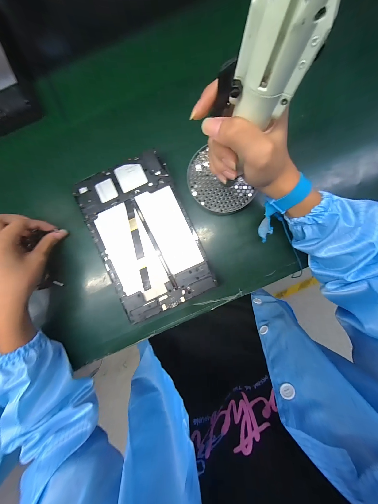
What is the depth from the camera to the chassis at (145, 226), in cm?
27.9
